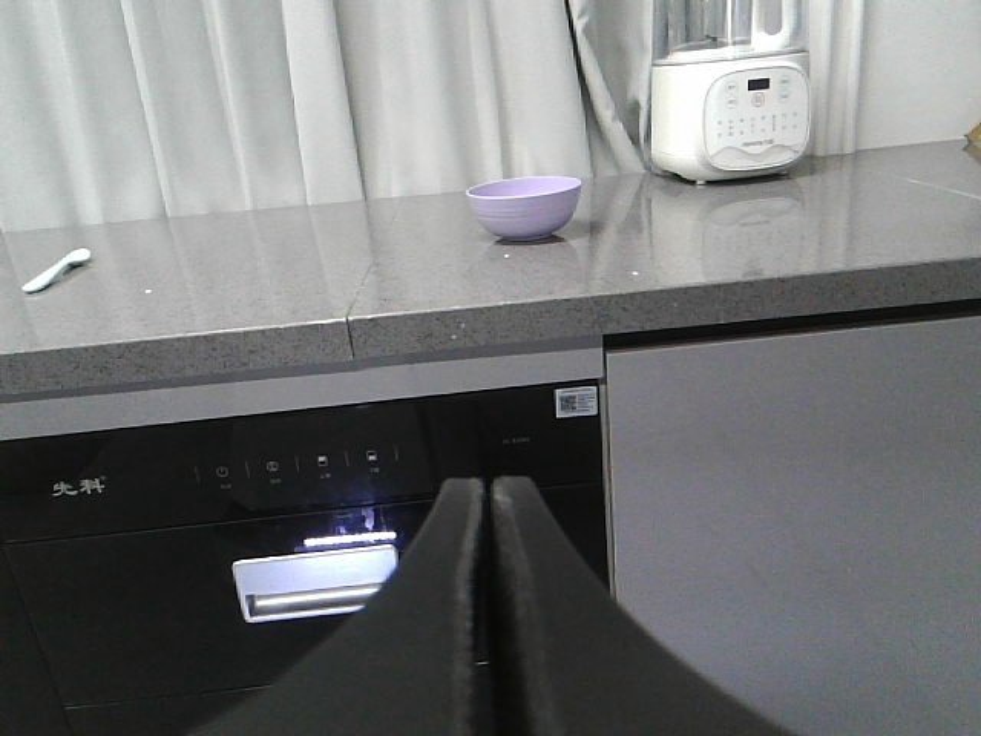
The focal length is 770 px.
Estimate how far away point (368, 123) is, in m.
1.258
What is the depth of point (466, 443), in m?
0.743
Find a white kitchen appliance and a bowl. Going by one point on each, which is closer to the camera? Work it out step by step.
White kitchen appliance: at (730, 91), depth ~ 103.7 cm
Bowl: at (526, 207), depth ~ 83.8 cm
Depths: 83.8 < 103.7
Answer: bowl
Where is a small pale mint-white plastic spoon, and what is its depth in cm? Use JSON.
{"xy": [80, 256], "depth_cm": 98.6}
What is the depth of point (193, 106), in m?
1.236
